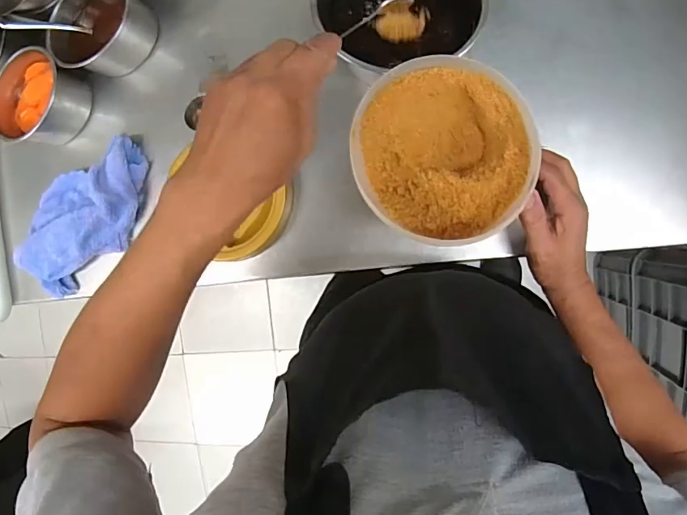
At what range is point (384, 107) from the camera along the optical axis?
0.376 m

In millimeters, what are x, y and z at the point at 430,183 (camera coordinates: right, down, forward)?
(70, -59, 397)

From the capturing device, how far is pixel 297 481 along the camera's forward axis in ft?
0.727

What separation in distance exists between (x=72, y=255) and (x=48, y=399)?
0.910 ft

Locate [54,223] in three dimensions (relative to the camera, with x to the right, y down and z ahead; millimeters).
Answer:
(-357, -48, 550)

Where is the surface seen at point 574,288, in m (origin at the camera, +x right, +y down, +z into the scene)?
(0.215, 0.026, 0.430)

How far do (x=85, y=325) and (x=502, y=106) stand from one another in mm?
349

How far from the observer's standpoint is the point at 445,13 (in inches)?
17.34

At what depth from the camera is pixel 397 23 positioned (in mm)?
415

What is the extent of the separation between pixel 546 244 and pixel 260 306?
1.080 metres

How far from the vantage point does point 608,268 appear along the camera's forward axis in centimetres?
115.5

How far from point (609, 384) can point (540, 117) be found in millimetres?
268

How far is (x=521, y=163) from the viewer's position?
370 mm

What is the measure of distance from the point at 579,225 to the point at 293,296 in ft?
3.386

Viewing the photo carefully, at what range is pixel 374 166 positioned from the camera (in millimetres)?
416

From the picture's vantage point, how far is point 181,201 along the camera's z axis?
296 millimetres

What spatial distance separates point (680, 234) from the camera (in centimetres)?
46.6

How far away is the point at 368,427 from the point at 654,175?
0.425 meters
